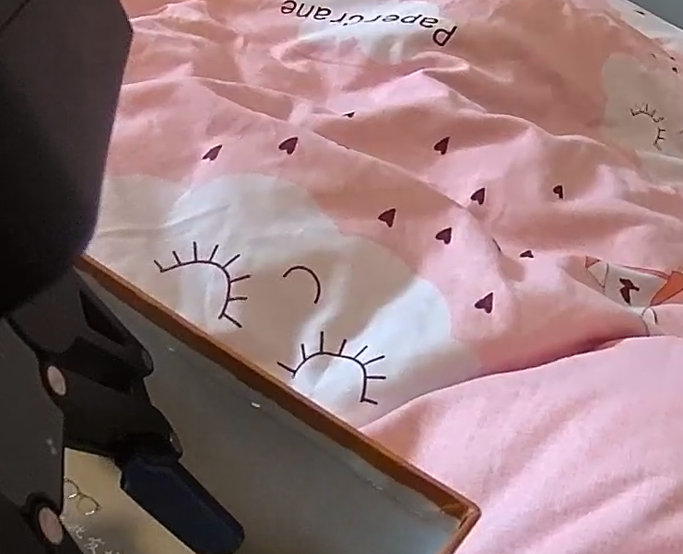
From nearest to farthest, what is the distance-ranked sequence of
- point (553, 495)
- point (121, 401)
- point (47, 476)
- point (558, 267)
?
point (47, 476), point (121, 401), point (553, 495), point (558, 267)

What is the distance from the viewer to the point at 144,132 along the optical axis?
0.423 meters

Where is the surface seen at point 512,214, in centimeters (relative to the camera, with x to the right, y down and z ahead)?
(11.9, -4.6, 48.4)

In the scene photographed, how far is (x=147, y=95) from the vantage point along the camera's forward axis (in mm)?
443

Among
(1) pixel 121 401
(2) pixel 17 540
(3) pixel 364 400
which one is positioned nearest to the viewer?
(2) pixel 17 540

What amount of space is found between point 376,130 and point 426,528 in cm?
36.8

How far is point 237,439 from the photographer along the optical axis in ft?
0.737

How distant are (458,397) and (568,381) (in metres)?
0.054

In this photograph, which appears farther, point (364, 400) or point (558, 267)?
point (558, 267)

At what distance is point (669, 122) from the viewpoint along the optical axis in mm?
699

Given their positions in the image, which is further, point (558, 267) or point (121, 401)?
point (558, 267)

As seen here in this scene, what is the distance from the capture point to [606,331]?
0.395 metres

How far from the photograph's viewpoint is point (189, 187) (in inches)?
15.87

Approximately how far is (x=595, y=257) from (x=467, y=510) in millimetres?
338

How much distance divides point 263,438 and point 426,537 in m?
0.060

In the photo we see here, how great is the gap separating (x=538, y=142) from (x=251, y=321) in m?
0.292

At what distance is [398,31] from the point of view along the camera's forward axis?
0.601 meters

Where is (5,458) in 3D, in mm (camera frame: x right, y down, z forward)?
(-67, 31, 121)

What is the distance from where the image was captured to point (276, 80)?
56.8 cm

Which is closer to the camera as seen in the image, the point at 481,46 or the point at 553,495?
the point at 553,495

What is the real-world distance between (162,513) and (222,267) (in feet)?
0.616

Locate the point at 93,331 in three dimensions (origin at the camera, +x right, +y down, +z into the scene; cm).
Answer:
(-6.8, 1.2, 18.2)

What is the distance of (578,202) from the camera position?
0.504 metres
